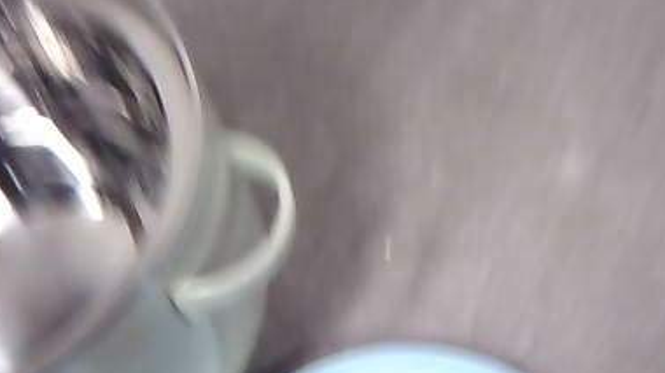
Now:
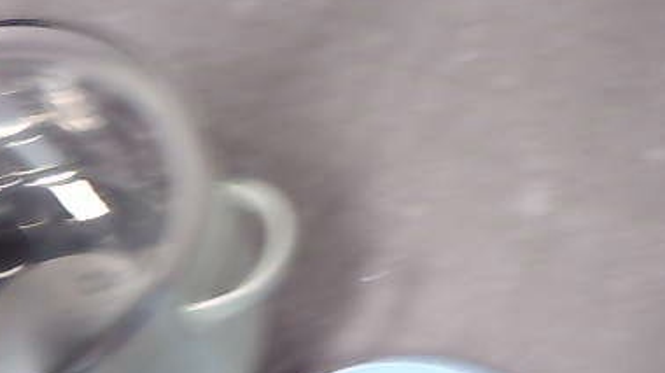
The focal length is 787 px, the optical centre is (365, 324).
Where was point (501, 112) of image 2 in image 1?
[532, 72]
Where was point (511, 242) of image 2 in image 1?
[540, 217]
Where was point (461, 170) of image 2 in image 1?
[486, 135]
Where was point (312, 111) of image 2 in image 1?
[325, 63]
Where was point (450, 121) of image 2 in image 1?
[476, 80]
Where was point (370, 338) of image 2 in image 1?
[381, 319]
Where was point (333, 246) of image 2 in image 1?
[344, 214]
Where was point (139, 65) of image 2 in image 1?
[132, 5]
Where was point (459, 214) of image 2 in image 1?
[483, 184]
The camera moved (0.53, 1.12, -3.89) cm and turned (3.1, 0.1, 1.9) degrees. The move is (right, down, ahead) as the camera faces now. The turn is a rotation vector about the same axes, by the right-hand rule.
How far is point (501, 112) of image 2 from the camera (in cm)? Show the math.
Match in image 1: (532, 72)
Lens distortion: small
Corrected for the turn = (532, 72) rotated by (-3.1, -0.1, -1.9) degrees = (520, 113)
Parallax in x = 520 - 501 = 19 px
Pixels from centre = 520 - 365 = 155 px
Depth = (focal length * move right - pixels from centre * move ahead) / parallax = (787 * 0.53 - 155 * (-3.89)) / 19 = (417.11 - (-602.95)) / 19 = 1020.06 / 19 = 53.7 cm
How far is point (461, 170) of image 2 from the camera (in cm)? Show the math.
Match in image 1: (486, 135)
Lens distortion: small
Corrected for the turn = (486, 135) rotated by (-3.1, -0.1, -1.9) degrees = (478, 176)
Parallax in x = 478 - 461 = 17 px
Pixels from centre = 478 - 365 = 113 px
Depth = (focal length * move right - pixels from centre * move ahead) / parallax = (787 * 0.53 - 113 * (-3.89)) / 17 = (417.11 - (-439.57)) / 17 = 856.68 / 17 = 50.4 cm
